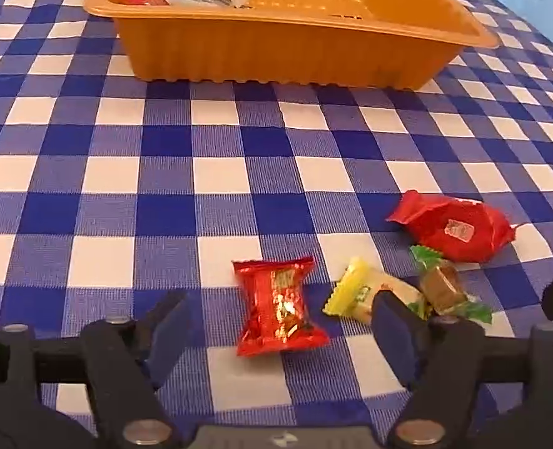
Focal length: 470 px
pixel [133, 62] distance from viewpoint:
26.8 centimeters.
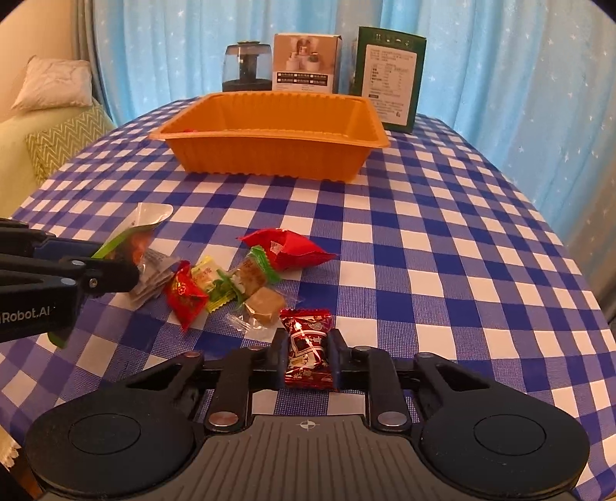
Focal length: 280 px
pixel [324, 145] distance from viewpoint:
28.2 centimeters.
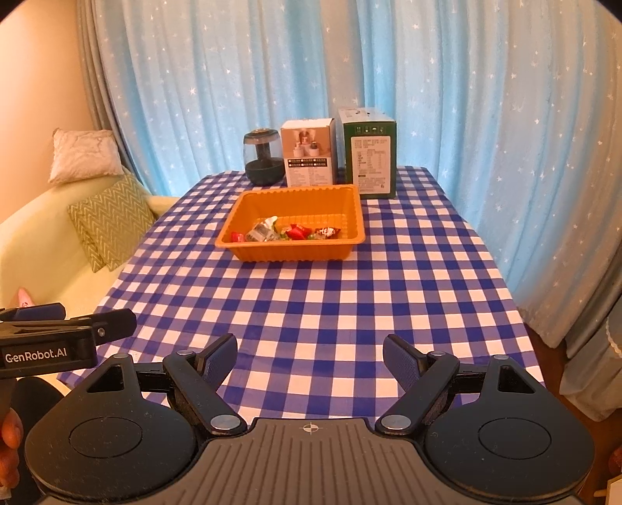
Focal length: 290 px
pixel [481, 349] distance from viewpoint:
35.8 centimeters.
